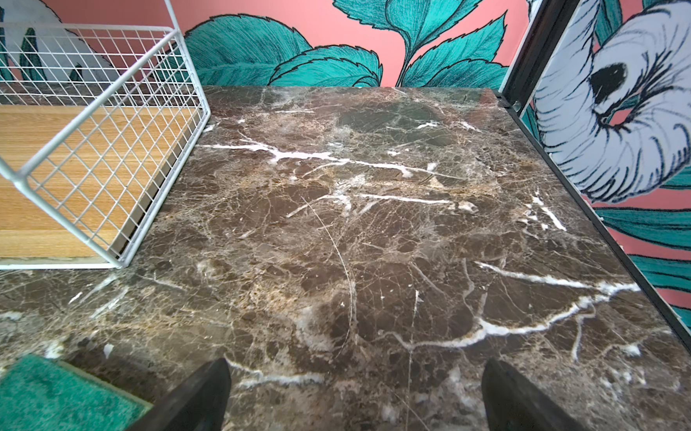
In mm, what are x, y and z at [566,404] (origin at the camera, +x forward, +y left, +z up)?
(139, -124, -99)

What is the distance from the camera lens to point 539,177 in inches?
10.25

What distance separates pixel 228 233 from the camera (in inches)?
8.42

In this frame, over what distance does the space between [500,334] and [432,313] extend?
0.142 ft

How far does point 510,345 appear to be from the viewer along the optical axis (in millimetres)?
159

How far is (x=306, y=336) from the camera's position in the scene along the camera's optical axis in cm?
16.3

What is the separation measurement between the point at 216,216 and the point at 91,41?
35.5cm

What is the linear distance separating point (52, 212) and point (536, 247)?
31.9cm

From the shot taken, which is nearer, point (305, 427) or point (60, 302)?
point (305, 427)

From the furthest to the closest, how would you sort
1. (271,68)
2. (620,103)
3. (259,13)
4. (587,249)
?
(271,68), (259,13), (620,103), (587,249)

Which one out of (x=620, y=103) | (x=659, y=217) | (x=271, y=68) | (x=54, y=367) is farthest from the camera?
(x=271, y=68)

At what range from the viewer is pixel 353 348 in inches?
6.26

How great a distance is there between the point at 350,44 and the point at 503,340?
38.2cm

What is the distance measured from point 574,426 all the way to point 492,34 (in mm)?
449

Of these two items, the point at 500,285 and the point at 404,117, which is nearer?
the point at 500,285

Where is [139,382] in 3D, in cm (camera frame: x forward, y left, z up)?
(14.8, 11.6, -8.8)

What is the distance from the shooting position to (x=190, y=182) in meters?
0.251

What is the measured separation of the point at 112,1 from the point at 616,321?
1.951ft

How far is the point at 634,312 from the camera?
0.173 meters

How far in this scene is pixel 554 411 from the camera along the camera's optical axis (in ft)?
0.214

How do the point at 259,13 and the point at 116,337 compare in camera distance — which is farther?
the point at 259,13

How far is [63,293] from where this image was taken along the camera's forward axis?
0.598ft

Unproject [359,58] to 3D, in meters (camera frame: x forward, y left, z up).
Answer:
(0.392, -0.022, 0.213)
